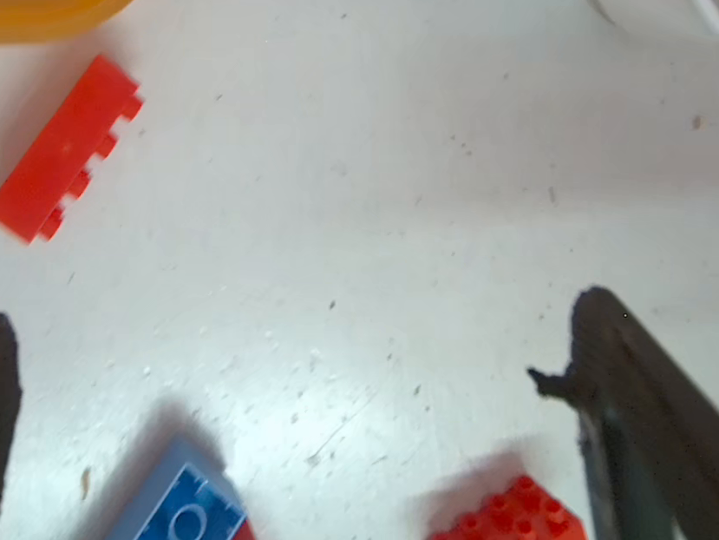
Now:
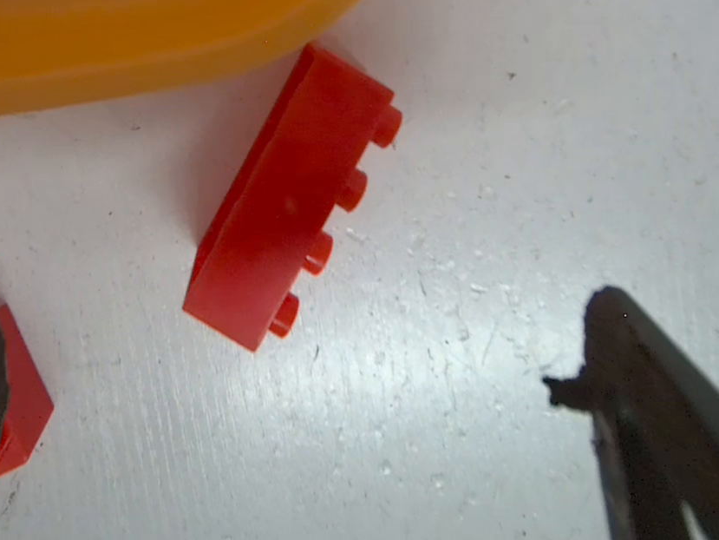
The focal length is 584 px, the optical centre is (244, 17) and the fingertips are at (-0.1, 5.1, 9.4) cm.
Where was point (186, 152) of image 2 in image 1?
out of view
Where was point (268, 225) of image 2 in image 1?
[50, 158]
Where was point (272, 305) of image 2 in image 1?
[45, 212]
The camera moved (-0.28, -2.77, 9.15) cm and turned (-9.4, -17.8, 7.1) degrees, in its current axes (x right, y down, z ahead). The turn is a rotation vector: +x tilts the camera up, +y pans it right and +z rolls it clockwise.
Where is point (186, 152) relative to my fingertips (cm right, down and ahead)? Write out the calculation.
Same point in image 1: out of view, so can't triangulate
Depth by eye ≈ 16.1 cm
Right of the camera ≈ -1.6 cm
Down from the camera ≈ 3.5 cm
Offset = (right, down, depth) - fingertips = (-1.6, 3.5, 16.1) - (-0.1, 5.1, 9.4) = (-1.5, -1.6, 6.7) cm
Is that point where the fingertips would close? no
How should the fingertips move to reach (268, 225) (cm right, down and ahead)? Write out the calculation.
Same point in image 1: (50, 158)
Lens distortion: small
Without the rotation = (50, 158) rotated by (9.4, 17.8, -7.1) degrees = (252, 65)
Parallax in y = 65 - 225 = -160 px
Pixels from centre = 65 - 17 = 48 px
Depth = (focal length · move down - pixels from centre · move ahead) / parallax = (584 · (-2.77) - 48 · 9.15) / (-160) = (-1617.68 - 439.2) / (-160) = -2056.88 / (-160) = 12.9 cm
Right of the camera ≈ 0.5 cm
Down from the camera ≈ 4.3 cm
Offset = (right, down, depth) - fingertips = (0.5, 4.3, 12.9) - (-0.1, 5.1, 9.4) = (0.6, -0.8, 3.5) cm
Is that point where the fingertips would close? no
